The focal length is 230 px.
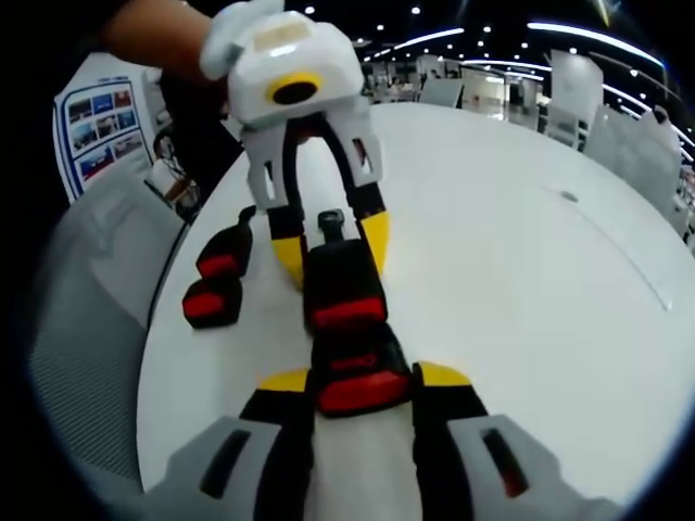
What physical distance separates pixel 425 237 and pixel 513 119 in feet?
19.688

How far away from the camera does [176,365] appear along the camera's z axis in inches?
5.49

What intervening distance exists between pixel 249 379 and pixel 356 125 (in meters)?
0.189

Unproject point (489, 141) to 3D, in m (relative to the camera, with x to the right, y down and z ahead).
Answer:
(0.346, -0.324, 0.456)

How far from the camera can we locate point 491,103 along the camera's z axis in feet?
12.479

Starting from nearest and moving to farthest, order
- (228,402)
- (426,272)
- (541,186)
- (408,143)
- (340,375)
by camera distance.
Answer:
(340,375), (228,402), (426,272), (541,186), (408,143)

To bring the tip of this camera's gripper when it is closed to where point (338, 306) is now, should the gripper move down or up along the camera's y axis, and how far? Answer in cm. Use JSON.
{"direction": "up", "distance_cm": 3.9}

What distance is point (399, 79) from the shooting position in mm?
4150

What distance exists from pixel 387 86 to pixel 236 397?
5.915m

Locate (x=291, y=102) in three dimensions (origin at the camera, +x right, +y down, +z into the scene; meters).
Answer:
(-0.030, -0.077, 0.085)

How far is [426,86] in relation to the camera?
1280mm

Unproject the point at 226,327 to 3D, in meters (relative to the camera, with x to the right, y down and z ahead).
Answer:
(-0.108, 0.051, 0.166)

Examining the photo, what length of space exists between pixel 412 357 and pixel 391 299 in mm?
48

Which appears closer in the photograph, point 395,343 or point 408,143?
point 395,343

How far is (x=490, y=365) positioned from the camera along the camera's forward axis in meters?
0.116

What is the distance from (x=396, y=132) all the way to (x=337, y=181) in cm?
34.9

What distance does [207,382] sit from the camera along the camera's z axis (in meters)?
0.129

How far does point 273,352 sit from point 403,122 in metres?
0.803

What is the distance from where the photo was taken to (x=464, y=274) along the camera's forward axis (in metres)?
0.172

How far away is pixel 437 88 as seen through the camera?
3.871 feet

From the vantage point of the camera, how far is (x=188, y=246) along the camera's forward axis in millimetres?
277

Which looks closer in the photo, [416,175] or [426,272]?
[426,272]

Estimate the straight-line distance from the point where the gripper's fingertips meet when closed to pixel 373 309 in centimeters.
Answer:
3.8

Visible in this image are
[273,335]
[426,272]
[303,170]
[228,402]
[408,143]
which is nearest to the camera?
[228,402]

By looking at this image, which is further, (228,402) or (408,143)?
(408,143)

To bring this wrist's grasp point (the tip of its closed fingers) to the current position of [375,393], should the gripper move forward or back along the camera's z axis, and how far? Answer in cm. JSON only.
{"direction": "back", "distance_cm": 3.1}

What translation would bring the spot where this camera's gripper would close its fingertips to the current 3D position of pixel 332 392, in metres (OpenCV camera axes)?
(-0.014, -0.004, -0.031)
